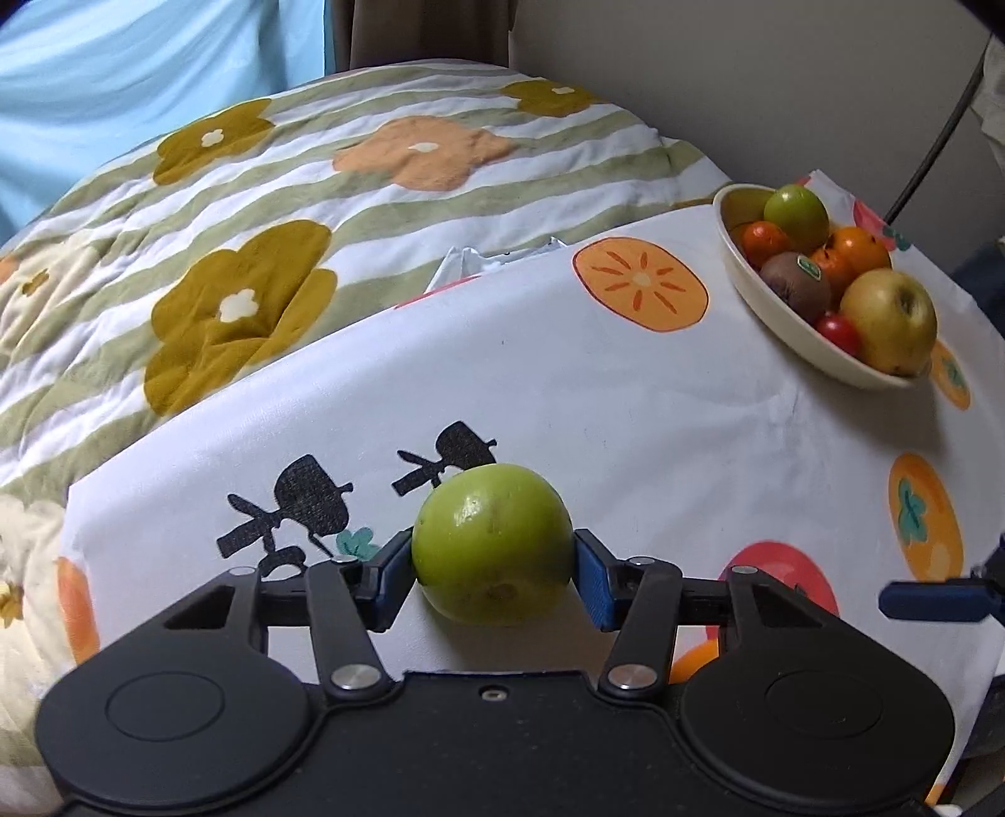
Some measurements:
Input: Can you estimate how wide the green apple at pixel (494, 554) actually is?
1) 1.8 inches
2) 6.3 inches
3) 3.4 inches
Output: 1)
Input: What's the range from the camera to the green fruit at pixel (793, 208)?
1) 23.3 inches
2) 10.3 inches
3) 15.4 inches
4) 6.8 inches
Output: 2)
